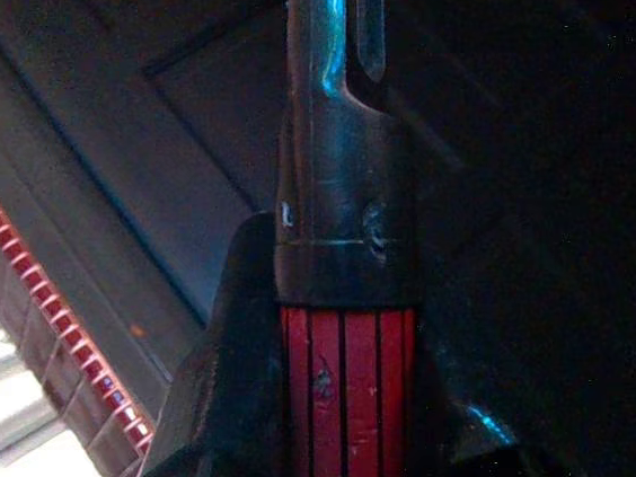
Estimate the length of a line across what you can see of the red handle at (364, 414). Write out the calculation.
Real size: about 1.6 cm
Endpoints: (290, 414), (408, 414)
Size in pixels = 408 - 290 = 118 px
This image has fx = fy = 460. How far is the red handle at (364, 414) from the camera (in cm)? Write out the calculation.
Depth = focal length * real size / size in pixels = 460 * 1.6 / 118 = 6.2 cm
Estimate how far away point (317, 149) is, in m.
0.061
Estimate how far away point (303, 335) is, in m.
0.063
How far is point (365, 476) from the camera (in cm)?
6.4
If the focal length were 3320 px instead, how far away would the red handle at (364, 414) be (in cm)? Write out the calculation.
Depth = focal length * real size / size in pixels = 3320 * 1.6 / 118 = 45.0 cm
